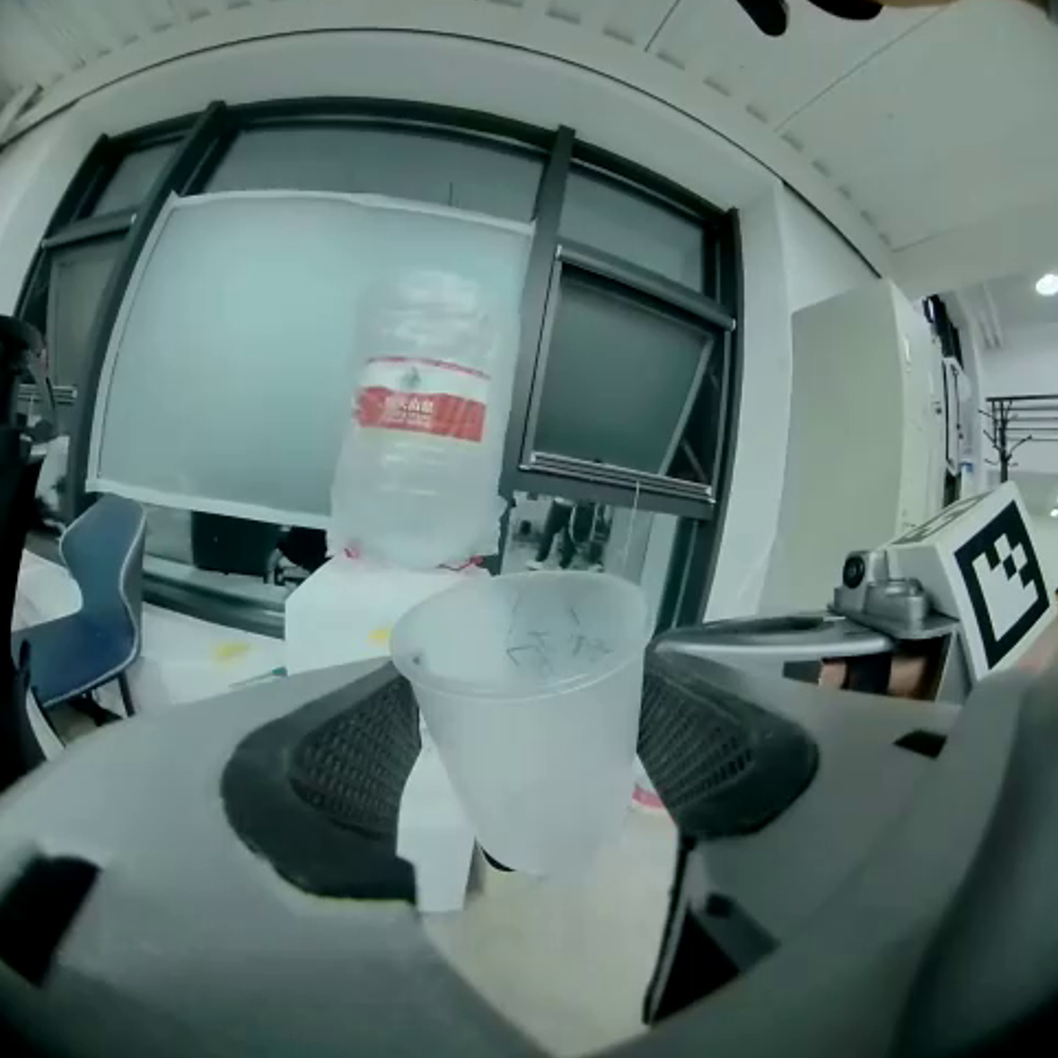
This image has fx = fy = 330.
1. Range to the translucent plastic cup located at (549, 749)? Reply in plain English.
Close to 2.7 inches.
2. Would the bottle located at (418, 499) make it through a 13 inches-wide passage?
yes
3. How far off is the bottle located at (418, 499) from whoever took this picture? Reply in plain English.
Depth: 17.0 inches.
